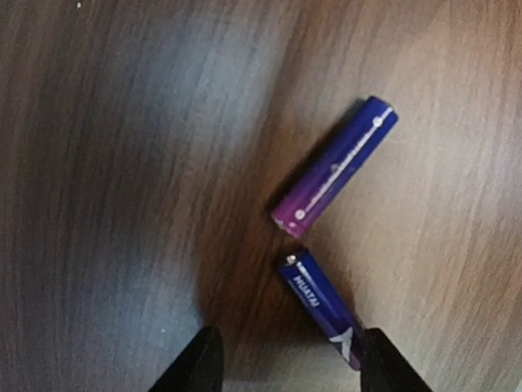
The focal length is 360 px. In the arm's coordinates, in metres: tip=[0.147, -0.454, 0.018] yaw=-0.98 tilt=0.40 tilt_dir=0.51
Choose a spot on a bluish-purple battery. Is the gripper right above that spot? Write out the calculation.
Bluish-purple battery: pixel (301, 270)
Going straight down, the gripper lands at: (290, 328)
Gap right in the image ≈ 0.003 m
Gap up in the image ≈ 0.024 m
Image right, in the arm's axes = (cos(yaw), sin(yaw)) = (cos(-0.98), sin(-0.98)) = (0.557, -0.830)
Image up, in the arm's axes = (-sin(yaw), cos(yaw)) = (0.830, 0.557)
Move = gap right * image right + gap up * image up = 0.003 * (0.557, -0.830) + 0.024 * (0.830, 0.557) = (0.022, 0.011) m
Goal = tip + move = (0.147, -0.454) + (0.022, 0.011) = (0.169, -0.443) m
Distance to move = sqrt(0.022^2 + 0.011^2) = 0.025 m
Lined up (within 0.02 m)? 0.025 >= 0.02, so no
